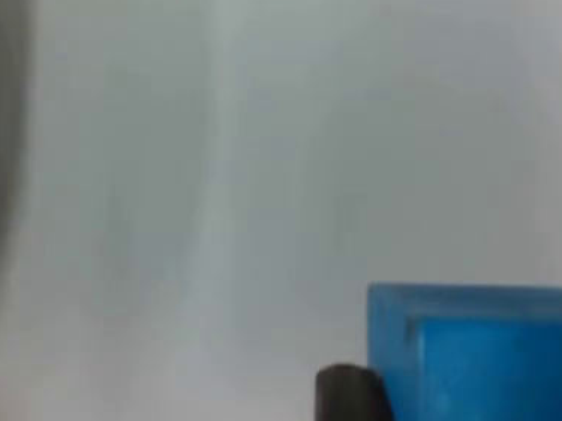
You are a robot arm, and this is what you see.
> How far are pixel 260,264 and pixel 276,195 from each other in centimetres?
Approximately 1.9 centimetres.
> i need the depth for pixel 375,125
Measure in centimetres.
Approximately 25.0 centimetres.
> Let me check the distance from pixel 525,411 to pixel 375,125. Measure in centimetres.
Approximately 16.4 centimetres.
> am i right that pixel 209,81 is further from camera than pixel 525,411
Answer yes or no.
Yes.
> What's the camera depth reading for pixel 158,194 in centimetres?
Approximately 24.8 centimetres.
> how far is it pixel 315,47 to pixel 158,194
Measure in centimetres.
Approximately 6.0 centimetres.
